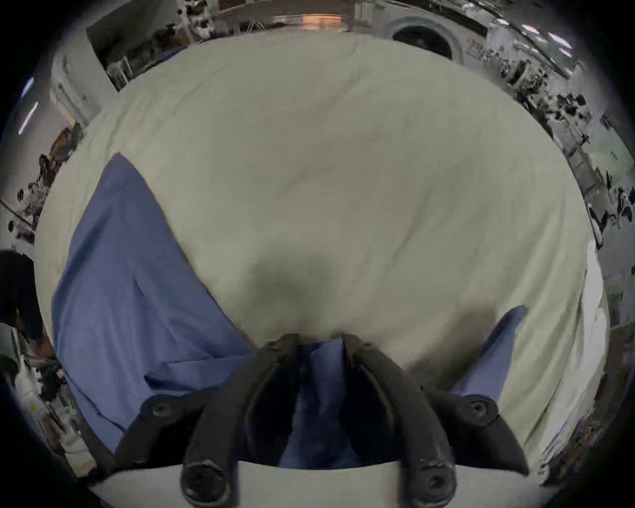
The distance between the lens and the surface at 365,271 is 11 cm.
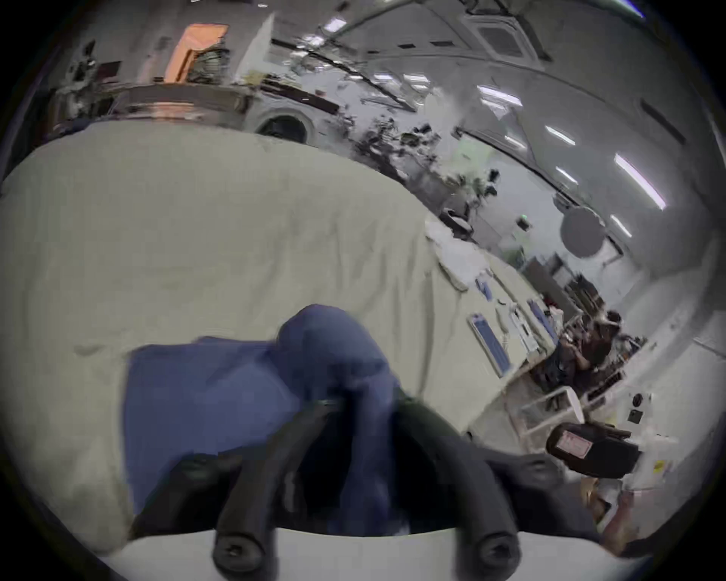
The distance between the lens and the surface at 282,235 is 29 cm.
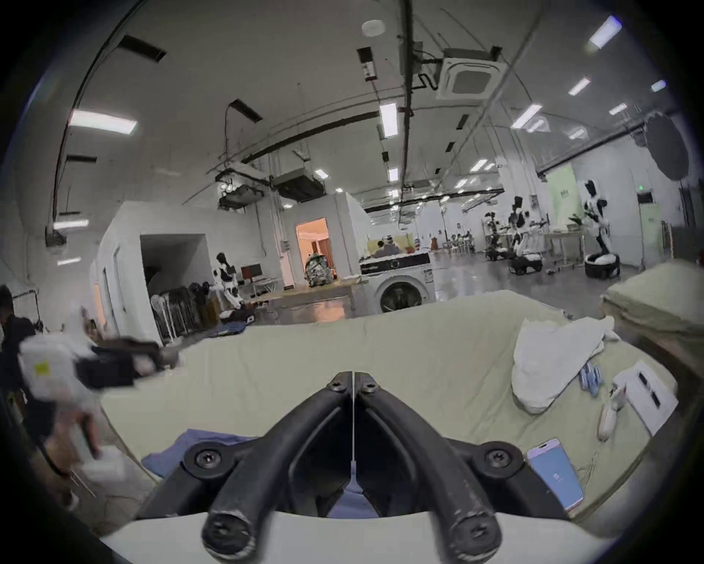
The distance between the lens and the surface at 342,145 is 696 cm.
